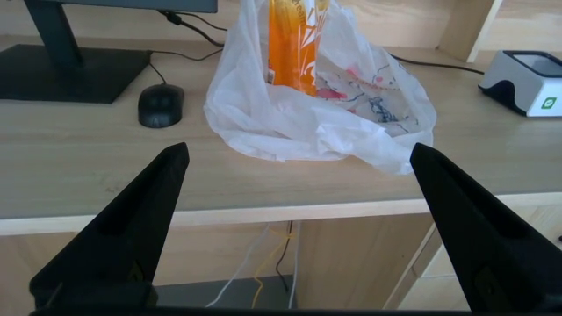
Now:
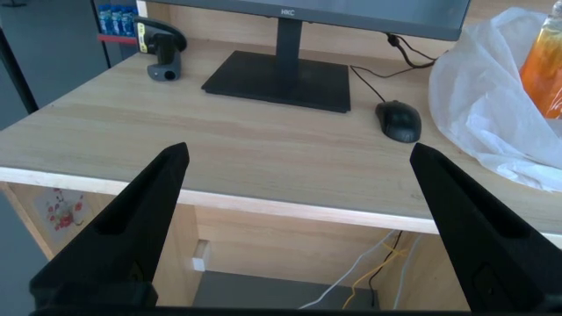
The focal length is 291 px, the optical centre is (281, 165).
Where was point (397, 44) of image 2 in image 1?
[181, 22]
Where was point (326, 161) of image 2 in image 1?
[32, 161]
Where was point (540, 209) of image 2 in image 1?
[256, 182]
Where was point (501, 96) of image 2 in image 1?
[244, 66]
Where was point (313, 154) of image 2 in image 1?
[20, 156]
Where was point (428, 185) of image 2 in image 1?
on the gripper
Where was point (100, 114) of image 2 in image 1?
out of view
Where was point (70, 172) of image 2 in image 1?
out of view
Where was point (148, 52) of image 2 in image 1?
out of view
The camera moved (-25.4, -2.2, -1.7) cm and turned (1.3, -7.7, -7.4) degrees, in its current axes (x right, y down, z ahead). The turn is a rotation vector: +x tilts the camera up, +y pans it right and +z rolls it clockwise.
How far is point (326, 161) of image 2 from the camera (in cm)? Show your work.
In image 1: (32, 161)
Lens distortion: small
Corrected for the turn = (32, 161) rotated by (-1.3, 7.7, 7.4) degrees = (95, 141)
Shift in x = 95 - 326 = -231 px
Pixels from centre = 95 - 281 = -186 px
Depth = (focal length × move right - pixels from centre × move ahead) / shift = (291 × (-25.4) - (-186) × (-1.7)) / (-231) = (-7391.4 - 316.2) / (-231) = -7707.6 / (-231) = 33.4 cm
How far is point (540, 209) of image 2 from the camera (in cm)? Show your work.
In image 1: (256, 182)
Lens distortion: small
Corrected for the turn = (256, 182) rotated by (-1.3, 7.7, 7.4) degrees = (293, 188)
Shift in x = 293 - 540 = -247 px
Pixels from centre = 293 - 281 = 12 px
Depth = (focal length × move right - pixels from centre × move ahead) / shift = (291 × (-25.4) - 12 × (-1.7)) / (-247) = (-7391.4 - (-20.4)) / (-247) = -7371 / (-247) = 29.8 cm
